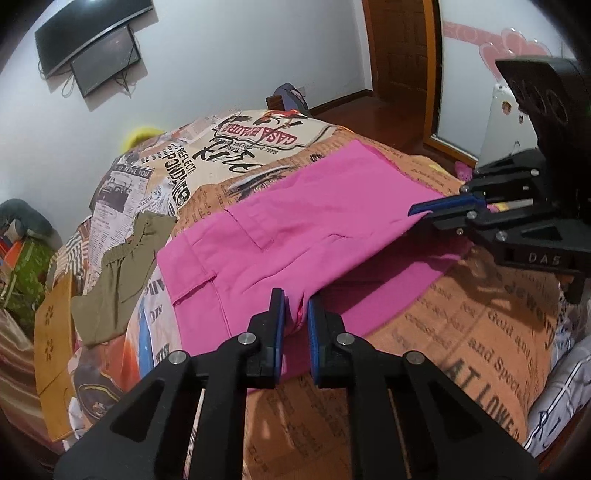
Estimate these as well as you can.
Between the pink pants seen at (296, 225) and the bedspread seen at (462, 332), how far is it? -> 0.179 m
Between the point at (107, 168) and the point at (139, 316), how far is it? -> 1.372 m
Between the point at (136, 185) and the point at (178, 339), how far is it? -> 0.511 m
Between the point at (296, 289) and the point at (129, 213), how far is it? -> 0.560 m
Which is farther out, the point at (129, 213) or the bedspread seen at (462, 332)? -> the point at (129, 213)
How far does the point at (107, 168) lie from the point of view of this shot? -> 1.014 m
